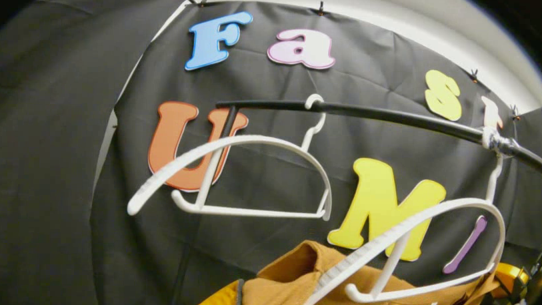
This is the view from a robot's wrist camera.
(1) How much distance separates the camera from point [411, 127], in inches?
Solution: 21.9 inches
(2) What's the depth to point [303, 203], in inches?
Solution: 21.3 inches
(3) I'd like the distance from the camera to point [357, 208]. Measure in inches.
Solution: 19.9 inches
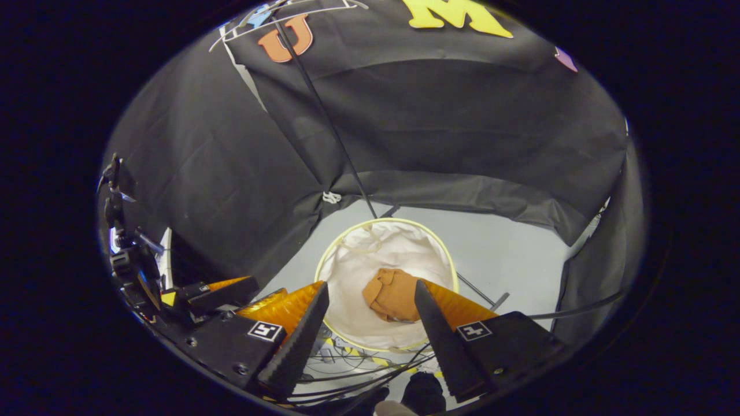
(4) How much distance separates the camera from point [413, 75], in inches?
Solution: 17.4 inches
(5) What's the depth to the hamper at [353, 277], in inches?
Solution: 19.5 inches
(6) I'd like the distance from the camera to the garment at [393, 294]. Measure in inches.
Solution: 18.6 inches
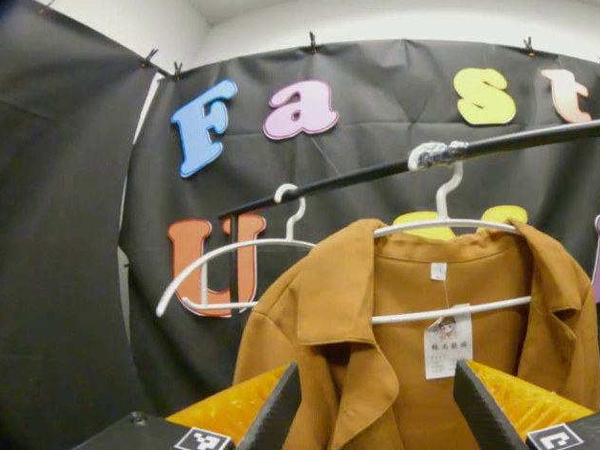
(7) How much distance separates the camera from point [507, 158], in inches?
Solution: 24.2 inches
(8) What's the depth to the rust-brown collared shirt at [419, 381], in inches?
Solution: 9.2 inches
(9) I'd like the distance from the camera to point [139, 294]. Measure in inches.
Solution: 32.2 inches
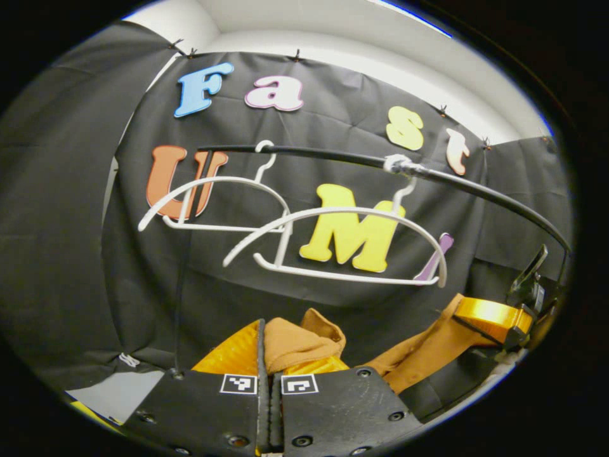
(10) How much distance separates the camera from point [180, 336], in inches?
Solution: 25.7 inches
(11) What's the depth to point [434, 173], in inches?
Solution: 8.4 inches
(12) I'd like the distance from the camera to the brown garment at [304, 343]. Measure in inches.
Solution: 3.8 inches
